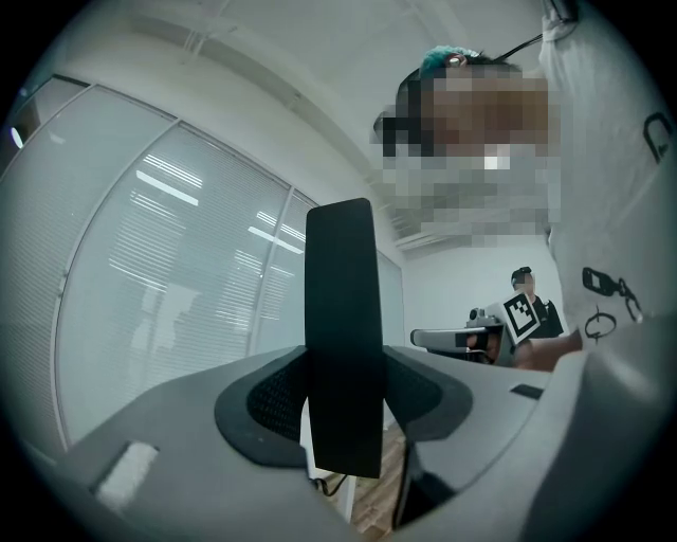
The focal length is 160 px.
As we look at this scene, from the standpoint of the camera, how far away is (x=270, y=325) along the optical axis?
3.140ft

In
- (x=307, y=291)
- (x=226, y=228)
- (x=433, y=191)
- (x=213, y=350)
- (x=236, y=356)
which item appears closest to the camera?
(x=307, y=291)

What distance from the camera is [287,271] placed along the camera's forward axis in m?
1.134

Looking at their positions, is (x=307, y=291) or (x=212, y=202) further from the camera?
(x=212, y=202)

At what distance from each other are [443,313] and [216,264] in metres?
2.824

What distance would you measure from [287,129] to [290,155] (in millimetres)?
408

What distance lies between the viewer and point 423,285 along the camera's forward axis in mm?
2561

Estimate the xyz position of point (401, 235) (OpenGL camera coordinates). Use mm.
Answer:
(1228, 698, -3040)

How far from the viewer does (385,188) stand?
2.487 metres

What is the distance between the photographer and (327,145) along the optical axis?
186.2cm

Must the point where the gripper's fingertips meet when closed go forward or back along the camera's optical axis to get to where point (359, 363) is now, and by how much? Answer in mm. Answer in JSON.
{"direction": "back", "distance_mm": 20}

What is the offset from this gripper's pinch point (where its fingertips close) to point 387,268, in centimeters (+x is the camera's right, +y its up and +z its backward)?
(71.4, 8.4, -225.4)

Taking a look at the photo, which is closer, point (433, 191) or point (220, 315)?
point (220, 315)

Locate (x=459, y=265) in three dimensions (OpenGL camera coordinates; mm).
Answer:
(2015, 88, -2328)

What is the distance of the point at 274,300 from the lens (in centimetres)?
101.8

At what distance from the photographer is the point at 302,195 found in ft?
4.500

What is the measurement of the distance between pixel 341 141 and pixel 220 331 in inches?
99.72

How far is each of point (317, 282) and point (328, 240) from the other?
2.8 cm

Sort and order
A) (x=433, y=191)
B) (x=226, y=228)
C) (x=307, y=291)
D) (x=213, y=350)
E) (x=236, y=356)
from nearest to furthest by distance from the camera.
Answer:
(x=307, y=291)
(x=213, y=350)
(x=236, y=356)
(x=226, y=228)
(x=433, y=191)

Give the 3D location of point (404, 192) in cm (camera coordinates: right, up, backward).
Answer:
(110.0, 133.7, -245.8)

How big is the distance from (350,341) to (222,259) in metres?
1.012

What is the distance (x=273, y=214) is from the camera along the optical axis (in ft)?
3.713

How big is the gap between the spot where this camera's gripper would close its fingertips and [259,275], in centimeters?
101.3

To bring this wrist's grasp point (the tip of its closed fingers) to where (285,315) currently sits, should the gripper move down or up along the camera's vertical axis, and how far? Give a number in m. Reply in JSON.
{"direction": "down", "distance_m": 0.263}

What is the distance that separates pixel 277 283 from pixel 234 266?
309 millimetres

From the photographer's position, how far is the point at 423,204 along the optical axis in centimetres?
258.8

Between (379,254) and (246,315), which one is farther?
(379,254)
